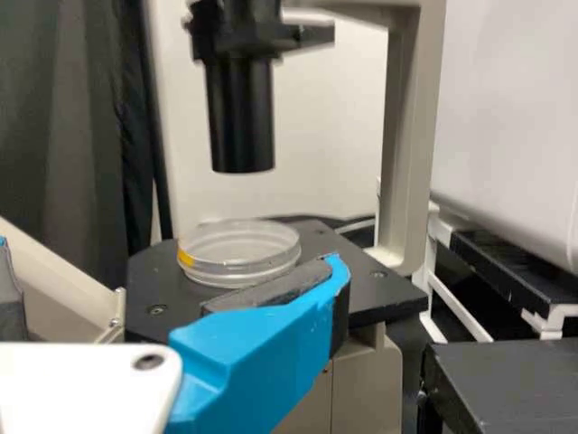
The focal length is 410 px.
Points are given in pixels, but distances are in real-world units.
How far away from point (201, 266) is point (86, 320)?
3.14 inches

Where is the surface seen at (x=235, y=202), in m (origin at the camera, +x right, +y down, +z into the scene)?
(-0.135, -0.028, 1.084)

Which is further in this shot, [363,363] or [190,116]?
[190,116]

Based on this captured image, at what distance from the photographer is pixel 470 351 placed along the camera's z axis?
240mm

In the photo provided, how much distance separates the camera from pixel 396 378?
32.4cm

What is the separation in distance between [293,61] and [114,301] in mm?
861

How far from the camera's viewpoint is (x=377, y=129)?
1.039 metres

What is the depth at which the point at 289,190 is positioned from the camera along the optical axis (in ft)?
3.539

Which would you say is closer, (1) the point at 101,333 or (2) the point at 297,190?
(1) the point at 101,333

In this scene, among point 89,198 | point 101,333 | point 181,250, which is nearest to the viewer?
point 101,333

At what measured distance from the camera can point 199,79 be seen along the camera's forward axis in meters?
0.994

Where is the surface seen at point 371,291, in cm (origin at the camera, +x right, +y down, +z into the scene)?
(5.6, 5.1, 26.8)

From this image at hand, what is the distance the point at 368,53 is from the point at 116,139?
0.646 metres

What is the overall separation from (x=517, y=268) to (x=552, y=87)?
0.494 feet

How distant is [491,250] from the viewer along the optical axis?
400 mm

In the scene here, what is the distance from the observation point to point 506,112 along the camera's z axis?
1.150ft

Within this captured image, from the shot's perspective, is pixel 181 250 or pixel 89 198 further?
pixel 89 198

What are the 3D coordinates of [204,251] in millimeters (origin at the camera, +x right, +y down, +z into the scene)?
(-57, 27, 286)

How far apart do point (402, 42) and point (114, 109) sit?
0.849 m

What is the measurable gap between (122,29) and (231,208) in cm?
49.5

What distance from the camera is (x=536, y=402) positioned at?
198mm

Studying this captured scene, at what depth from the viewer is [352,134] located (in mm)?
1039

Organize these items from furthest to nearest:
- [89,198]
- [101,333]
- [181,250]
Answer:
1. [89,198]
2. [181,250]
3. [101,333]
